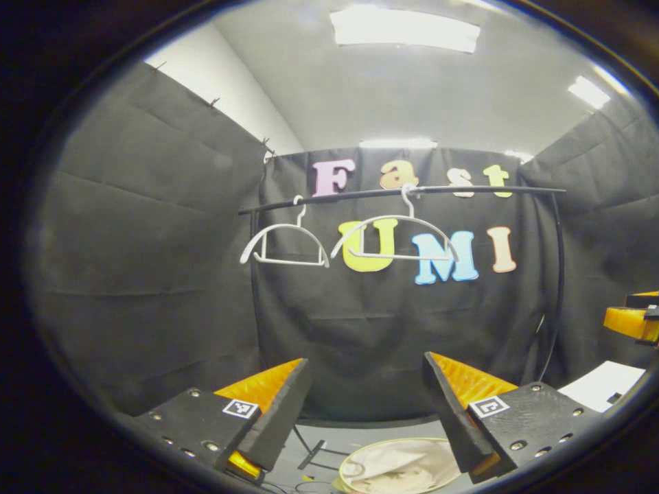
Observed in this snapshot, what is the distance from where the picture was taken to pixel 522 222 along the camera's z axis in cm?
87.3

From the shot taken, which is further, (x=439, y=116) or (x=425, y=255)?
(x=439, y=116)

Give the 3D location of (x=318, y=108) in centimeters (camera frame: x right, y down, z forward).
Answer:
(-23.6, -207.6, 237.9)

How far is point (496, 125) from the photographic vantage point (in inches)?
65.70

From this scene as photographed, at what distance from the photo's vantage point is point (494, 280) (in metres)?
0.879

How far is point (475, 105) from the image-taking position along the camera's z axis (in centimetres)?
154.9

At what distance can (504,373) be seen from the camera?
0.715 meters

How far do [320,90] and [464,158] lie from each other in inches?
80.23

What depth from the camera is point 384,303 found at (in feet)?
3.449

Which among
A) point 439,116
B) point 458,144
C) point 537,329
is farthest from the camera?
point 458,144

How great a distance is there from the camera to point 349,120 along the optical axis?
2531 millimetres

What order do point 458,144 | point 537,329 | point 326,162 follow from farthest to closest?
point 458,144, point 326,162, point 537,329

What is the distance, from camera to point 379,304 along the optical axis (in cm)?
105.7

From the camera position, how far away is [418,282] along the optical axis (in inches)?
40.43

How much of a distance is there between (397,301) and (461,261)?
0.413 m

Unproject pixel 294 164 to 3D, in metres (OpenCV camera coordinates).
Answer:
(-0.260, -0.655, 1.436)

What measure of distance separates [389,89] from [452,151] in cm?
148.7

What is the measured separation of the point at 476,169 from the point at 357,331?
1.313 meters

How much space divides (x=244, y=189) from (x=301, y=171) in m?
0.405

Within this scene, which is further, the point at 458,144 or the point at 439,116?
the point at 458,144

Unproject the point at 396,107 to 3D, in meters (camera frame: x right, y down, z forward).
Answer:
(0.732, -1.959, 2.084)

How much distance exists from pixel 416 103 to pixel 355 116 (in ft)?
2.782
